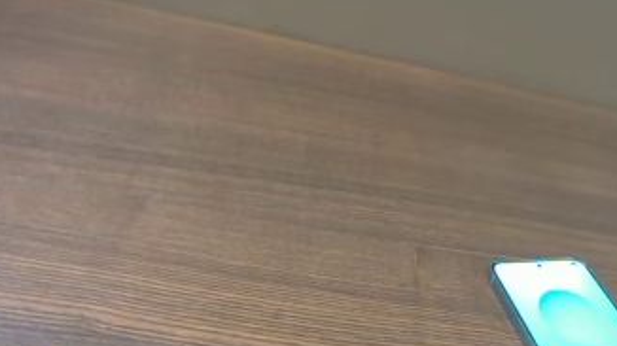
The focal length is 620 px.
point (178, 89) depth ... 481 millimeters
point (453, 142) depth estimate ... 492 millimeters
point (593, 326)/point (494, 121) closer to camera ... Point (593, 326)
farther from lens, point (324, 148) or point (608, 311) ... Point (324, 148)
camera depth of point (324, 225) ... 377 millimeters
